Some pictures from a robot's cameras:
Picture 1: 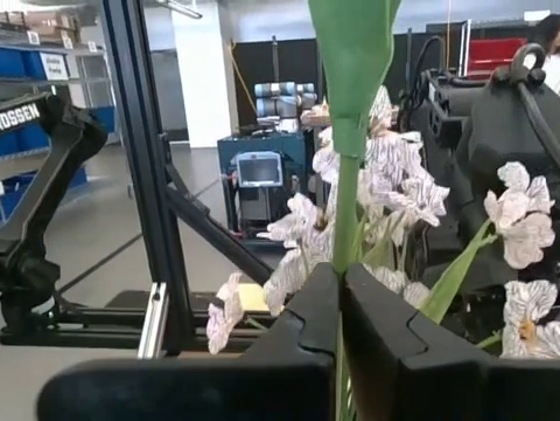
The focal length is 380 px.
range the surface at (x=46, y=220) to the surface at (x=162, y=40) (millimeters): 4288
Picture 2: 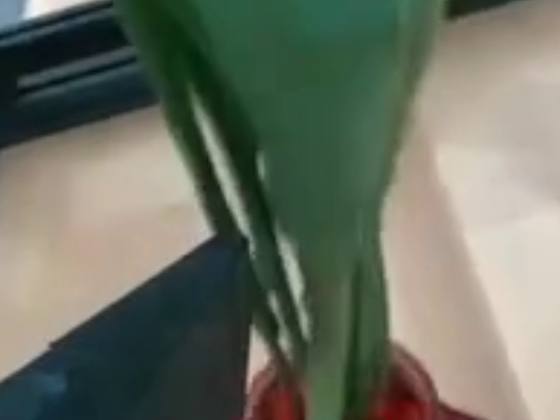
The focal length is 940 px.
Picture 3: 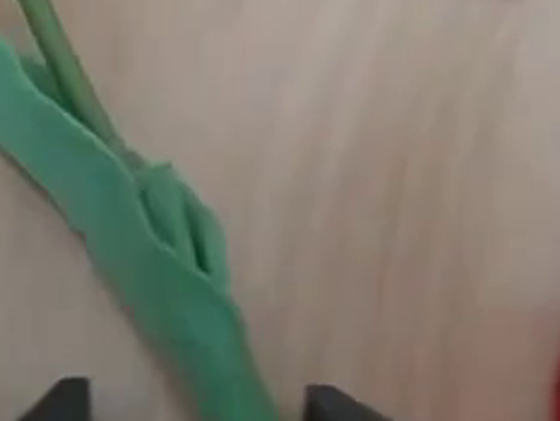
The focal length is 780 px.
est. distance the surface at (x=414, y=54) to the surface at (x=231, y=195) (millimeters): 39
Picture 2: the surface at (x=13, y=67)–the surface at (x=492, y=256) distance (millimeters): 248
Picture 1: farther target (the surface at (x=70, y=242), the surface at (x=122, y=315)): surface at (x=70, y=242)
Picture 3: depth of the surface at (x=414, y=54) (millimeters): 126
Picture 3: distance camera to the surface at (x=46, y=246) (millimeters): 93
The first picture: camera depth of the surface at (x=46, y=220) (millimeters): 591
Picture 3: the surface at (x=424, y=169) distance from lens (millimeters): 120
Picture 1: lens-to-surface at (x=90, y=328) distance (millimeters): 563
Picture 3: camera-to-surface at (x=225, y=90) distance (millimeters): 114
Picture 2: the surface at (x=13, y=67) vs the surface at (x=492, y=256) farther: surface at (x=13, y=67)
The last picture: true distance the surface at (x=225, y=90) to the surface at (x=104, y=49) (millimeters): 18
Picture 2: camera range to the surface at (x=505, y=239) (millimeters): 310
